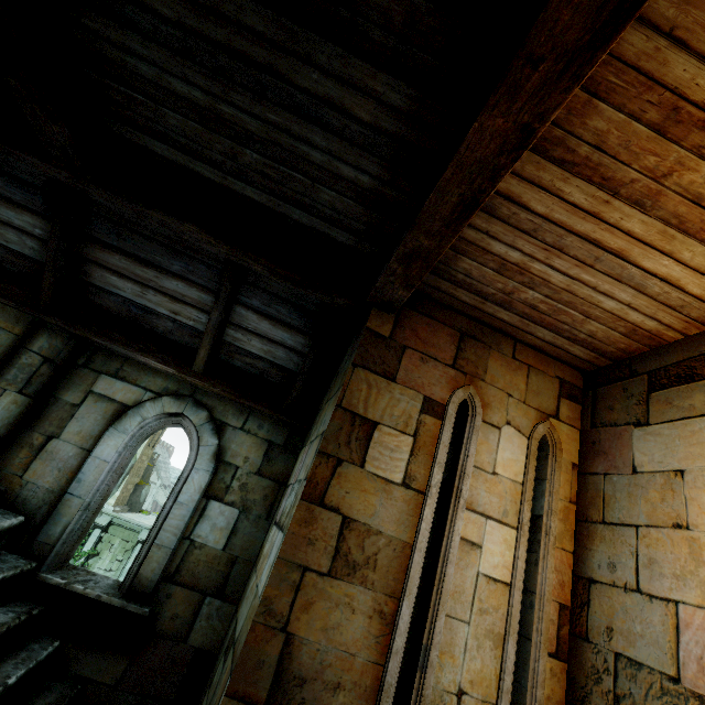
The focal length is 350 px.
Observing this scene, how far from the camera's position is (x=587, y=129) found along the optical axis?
81.4 inches

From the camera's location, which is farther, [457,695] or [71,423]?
[71,423]

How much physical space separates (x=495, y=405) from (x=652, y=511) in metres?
1.43

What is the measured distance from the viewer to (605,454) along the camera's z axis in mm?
3404

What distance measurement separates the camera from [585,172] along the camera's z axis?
7.44 feet

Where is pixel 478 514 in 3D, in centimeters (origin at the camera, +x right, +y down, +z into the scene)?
(114, 147, 318)

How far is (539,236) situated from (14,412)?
5.61m

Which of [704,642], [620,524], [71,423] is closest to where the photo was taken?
[704,642]

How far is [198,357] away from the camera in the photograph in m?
4.32

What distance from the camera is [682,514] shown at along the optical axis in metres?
2.60

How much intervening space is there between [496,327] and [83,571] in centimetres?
537

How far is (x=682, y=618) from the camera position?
92.8 inches

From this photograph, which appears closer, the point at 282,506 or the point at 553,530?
the point at 553,530

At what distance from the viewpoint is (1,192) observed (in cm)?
388

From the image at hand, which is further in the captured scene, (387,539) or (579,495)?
(579,495)

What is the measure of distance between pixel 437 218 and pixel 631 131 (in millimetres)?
1143

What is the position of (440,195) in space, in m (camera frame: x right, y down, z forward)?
(0.58, -1.04, 2.34)

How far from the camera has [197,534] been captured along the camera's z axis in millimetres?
4062

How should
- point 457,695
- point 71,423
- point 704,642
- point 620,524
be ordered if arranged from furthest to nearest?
point 71,423, point 620,524, point 457,695, point 704,642

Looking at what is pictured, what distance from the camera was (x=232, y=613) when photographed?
153 inches

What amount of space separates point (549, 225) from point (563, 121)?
29.7 inches

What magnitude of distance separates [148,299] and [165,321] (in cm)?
32

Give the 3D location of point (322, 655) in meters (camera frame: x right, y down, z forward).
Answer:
(-0.22, 2.16, 2.51)
